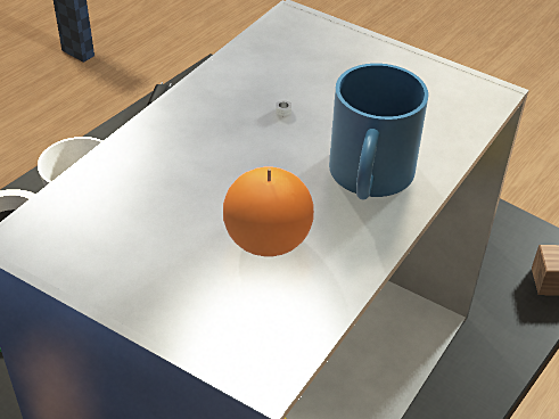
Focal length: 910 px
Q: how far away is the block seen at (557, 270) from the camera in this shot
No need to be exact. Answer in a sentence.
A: In camera coordinates, the block seen at (557, 270) has a depth of 1.03m.
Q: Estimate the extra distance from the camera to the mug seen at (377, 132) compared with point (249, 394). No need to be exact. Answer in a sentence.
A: The distance from the camera to the mug seen at (377, 132) minus the distance to point (249, 394) comes out to 0.09m.
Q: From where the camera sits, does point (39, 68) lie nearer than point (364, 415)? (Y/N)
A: N.
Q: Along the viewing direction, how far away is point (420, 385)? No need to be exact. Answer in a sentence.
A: From the lens, point (420, 385) is about 0.95m away.
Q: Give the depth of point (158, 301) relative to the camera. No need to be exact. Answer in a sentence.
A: Point (158, 301) lies at roughly 0.62m from the camera.
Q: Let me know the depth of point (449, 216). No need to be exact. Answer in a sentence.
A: From the lens, point (449, 216) is about 0.94m away.
